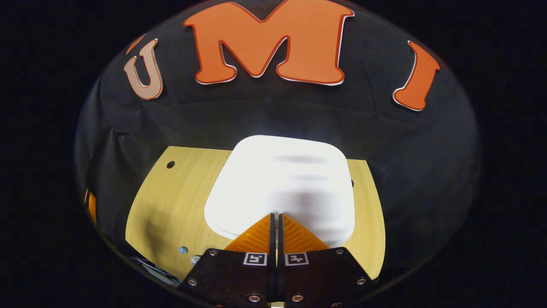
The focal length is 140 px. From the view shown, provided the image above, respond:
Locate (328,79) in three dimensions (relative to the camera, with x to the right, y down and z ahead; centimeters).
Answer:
(11.5, -18.6, 22.9)

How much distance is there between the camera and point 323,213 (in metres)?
0.160

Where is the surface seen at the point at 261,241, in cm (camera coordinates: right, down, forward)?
(-1.0, 7.5, 8.9)

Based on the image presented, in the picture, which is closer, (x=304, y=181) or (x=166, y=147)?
(x=304, y=181)

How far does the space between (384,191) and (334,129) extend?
1.758ft

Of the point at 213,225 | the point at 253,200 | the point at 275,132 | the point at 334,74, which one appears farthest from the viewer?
the point at 275,132

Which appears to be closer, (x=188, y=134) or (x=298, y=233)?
(x=298, y=233)

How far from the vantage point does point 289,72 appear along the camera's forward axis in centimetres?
22.9

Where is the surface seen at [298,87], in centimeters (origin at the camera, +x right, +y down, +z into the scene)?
(5.4, -17.4, 26.2)

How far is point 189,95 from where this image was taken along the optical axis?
0.291 m

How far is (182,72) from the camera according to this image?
217mm

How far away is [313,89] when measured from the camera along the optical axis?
26.1cm

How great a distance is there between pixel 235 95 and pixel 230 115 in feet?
0.261

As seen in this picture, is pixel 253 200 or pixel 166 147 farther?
pixel 166 147

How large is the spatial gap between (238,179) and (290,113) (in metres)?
0.238

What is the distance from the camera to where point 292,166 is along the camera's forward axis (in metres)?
0.220

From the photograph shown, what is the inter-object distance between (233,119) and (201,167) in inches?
11.70

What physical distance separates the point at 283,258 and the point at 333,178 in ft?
0.540

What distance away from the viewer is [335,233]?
132mm

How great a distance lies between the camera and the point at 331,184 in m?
0.193

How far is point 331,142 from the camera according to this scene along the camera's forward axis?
425 millimetres

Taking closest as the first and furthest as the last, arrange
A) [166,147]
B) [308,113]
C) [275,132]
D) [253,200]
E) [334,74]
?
[253,200], [334,74], [308,113], [275,132], [166,147]

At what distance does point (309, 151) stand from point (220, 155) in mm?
454
